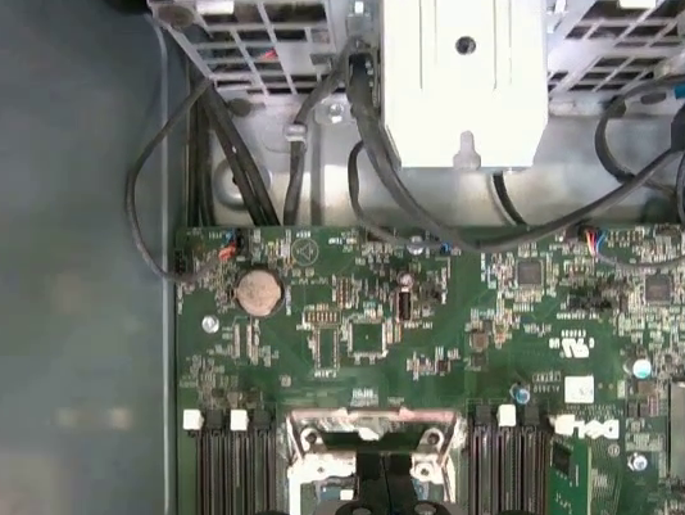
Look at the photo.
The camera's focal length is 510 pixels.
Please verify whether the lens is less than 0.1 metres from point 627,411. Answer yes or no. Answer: no
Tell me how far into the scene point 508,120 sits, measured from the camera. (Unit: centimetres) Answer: 15.0 centimetres
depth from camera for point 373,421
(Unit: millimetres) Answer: 228 millimetres
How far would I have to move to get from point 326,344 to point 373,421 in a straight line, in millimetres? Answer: 41 millimetres
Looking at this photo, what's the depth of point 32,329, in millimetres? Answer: 139 millimetres
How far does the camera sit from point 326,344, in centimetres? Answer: 23.2 centimetres
